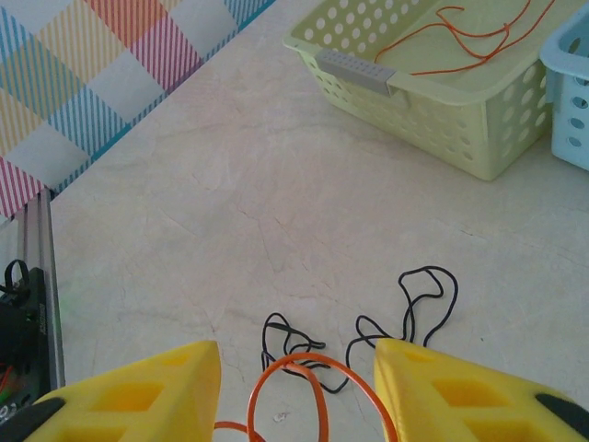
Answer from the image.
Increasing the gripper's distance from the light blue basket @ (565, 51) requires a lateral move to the left.
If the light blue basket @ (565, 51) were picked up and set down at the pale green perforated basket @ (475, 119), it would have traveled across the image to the left.
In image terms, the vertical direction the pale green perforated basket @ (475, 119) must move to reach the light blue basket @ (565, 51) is up.
